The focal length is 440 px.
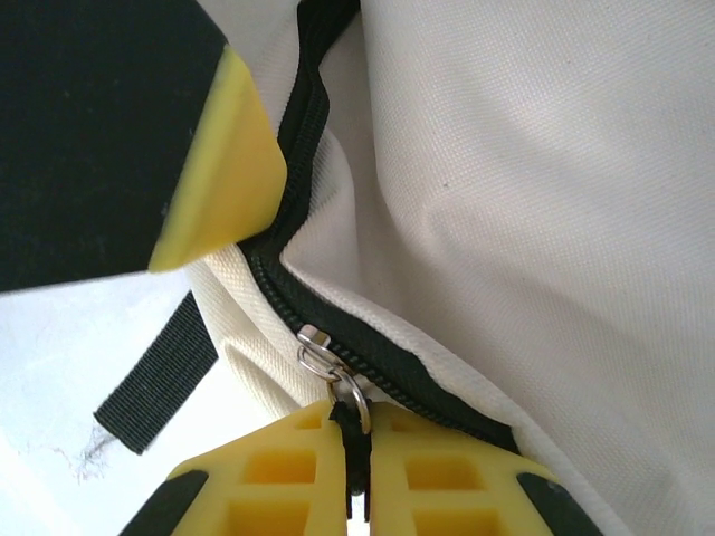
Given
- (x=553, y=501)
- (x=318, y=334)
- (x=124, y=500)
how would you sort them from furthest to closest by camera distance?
(x=124, y=500), (x=318, y=334), (x=553, y=501)

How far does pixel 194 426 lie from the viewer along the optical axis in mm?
168

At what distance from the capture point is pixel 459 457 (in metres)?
0.070

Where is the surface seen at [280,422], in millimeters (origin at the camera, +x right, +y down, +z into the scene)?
(-13, 29, 80)

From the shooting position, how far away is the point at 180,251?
0.069 m

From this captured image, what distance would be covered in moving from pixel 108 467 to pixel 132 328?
0.055 meters

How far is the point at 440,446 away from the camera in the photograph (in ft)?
0.235

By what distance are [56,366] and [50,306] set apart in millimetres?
25

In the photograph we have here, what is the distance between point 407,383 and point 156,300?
128 mm

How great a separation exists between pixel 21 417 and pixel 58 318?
0.140 feet

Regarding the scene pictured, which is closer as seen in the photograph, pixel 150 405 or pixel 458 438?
pixel 458 438

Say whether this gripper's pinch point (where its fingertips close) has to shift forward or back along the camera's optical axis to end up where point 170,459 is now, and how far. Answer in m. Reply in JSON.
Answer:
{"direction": "forward", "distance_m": 0.075}

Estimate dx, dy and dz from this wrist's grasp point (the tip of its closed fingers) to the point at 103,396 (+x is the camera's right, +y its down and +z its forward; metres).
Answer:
(-0.102, 0.018, 0.079)

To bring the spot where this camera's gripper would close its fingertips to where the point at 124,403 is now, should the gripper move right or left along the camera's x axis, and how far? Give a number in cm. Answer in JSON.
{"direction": "left", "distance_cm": 9.2}

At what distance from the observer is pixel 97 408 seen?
17.3 centimetres

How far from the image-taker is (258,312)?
0.091 meters

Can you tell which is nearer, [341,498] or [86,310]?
[341,498]

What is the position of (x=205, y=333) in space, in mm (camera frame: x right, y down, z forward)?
(-57, 26, 168)

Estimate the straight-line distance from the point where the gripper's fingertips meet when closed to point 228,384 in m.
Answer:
0.089

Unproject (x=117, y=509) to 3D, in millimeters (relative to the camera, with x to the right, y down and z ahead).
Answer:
(-92, 95, 170)

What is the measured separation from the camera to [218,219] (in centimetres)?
7.4

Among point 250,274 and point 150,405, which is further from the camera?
point 150,405

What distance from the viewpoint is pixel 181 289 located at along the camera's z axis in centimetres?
17.1

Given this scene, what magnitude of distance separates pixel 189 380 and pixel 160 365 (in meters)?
0.013

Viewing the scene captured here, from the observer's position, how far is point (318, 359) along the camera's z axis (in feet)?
0.274

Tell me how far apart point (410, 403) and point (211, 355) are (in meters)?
0.109

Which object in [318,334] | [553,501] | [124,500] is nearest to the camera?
[553,501]
